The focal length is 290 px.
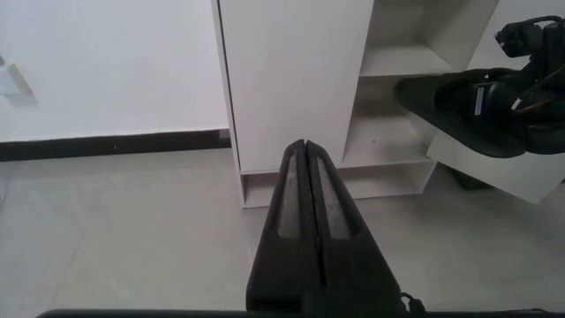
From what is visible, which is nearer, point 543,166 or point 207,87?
point 543,166

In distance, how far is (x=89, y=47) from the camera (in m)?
0.629

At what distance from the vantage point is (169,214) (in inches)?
26.85

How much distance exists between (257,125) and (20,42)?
1.808ft

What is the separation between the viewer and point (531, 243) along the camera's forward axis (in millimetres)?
649

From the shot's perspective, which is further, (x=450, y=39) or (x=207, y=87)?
(x=207, y=87)

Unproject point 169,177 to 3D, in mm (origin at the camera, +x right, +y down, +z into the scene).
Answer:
(-287, 34, 756)

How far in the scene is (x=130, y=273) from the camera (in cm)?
58.5

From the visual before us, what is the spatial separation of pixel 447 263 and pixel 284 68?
531 mm

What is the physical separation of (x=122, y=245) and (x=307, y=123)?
0.479 m

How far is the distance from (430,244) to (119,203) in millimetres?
737

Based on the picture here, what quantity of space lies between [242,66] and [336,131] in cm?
22.1

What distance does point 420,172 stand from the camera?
2.333 feet

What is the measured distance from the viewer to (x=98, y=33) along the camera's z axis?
24.17 inches

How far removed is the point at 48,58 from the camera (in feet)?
2.085

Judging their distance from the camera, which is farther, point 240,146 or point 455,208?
point 455,208

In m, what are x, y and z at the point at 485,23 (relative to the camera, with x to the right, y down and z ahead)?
(0.332, -0.227, 0.456)

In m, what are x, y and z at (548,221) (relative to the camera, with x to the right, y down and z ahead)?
(0.659, 0.139, 0.691)

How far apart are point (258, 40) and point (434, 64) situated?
1.216ft

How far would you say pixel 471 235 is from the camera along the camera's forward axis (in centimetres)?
66.1

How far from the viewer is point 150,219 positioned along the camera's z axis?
0.672m
